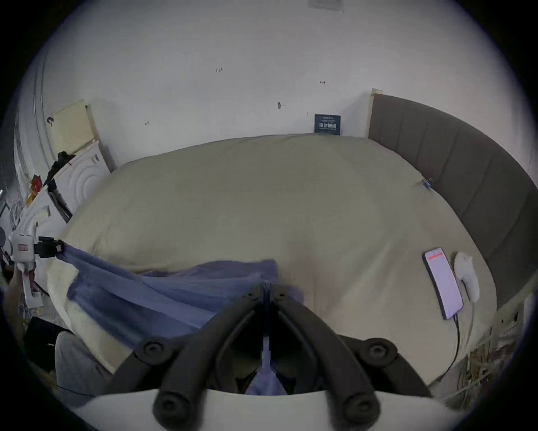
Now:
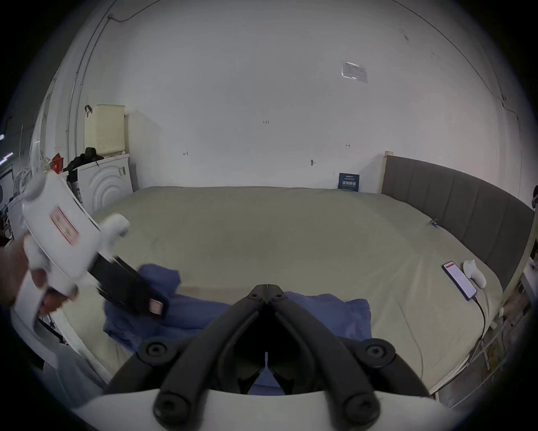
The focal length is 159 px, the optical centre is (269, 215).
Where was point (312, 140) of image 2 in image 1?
[278, 80]
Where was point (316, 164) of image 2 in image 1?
[286, 107]
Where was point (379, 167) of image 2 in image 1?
[365, 107]
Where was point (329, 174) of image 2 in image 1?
[302, 116]
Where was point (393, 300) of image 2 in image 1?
[315, 304]
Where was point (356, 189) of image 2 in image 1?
[336, 133]
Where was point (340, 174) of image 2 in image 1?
[316, 116]
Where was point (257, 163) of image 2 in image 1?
[218, 116]
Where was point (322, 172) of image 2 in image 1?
[293, 115]
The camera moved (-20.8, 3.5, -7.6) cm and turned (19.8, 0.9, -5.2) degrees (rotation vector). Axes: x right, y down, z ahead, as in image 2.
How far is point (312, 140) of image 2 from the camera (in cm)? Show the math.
Same point in image 1: (278, 80)
Lens distortion: too large to triangulate
Depth ≈ 101.8 cm
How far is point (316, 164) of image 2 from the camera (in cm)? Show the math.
Same point in image 1: (286, 107)
Lens distortion: too large to triangulate
Depth ≈ 108.2 cm
